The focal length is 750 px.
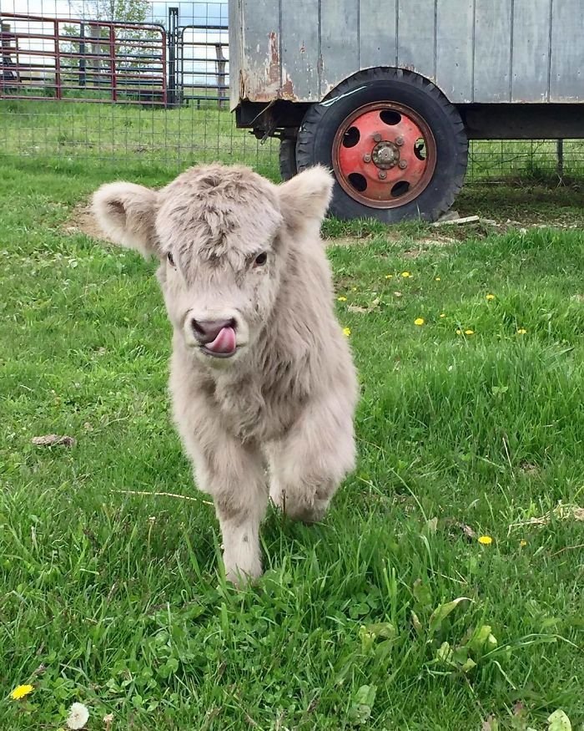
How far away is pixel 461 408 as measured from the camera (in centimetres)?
328

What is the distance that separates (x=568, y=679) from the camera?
192 cm

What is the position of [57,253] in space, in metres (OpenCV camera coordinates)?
(-1.98, -0.95, 6.35)

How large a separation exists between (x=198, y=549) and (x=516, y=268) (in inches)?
155

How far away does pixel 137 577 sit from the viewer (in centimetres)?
236

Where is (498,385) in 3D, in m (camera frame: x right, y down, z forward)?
(0.92, 0.09, 3.35)

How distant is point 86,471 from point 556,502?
6.17ft

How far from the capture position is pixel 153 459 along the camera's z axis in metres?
3.23

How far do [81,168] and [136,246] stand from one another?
825 centimetres

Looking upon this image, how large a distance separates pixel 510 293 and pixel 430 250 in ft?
6.06

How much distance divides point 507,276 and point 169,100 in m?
10.8

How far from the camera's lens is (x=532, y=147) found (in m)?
10.6

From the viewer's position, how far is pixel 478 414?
127 inches

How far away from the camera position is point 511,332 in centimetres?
434

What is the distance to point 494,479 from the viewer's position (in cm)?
296

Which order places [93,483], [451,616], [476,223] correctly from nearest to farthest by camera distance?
[451,616]
[93,483]
[476,223]

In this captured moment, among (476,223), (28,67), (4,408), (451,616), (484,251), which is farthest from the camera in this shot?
(28,67)

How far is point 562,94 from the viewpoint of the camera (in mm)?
7168

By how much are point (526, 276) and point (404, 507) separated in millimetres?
3193

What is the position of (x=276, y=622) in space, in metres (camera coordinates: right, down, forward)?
(-0.04, 0.73, 2.14)

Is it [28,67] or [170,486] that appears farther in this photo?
[28,67]

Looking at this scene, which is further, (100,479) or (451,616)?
(100,479)

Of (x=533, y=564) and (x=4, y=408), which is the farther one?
(x=4, y=408)
